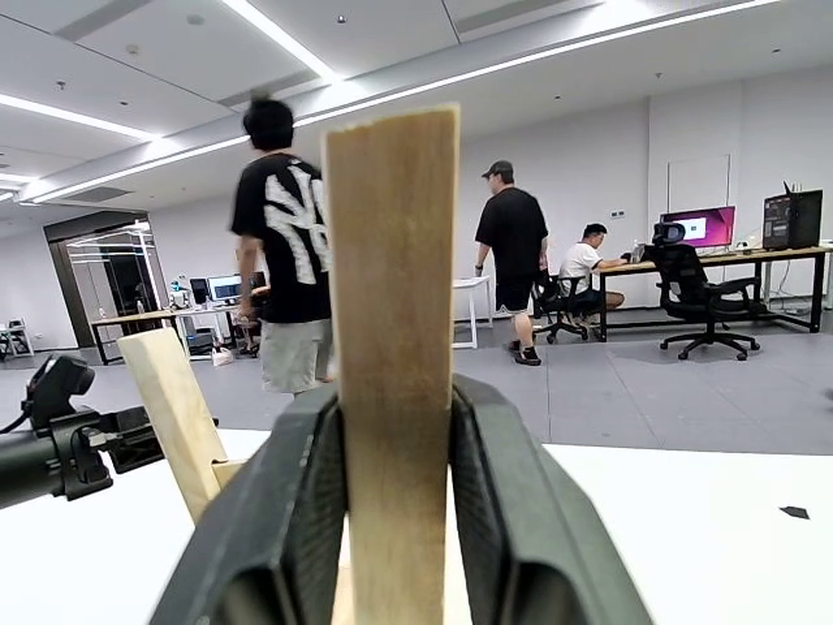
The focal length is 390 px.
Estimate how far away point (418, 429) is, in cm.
7.9
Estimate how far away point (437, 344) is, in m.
0.07
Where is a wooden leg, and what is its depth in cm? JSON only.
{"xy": [392, 168], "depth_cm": 7.0}
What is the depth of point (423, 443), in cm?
8.0
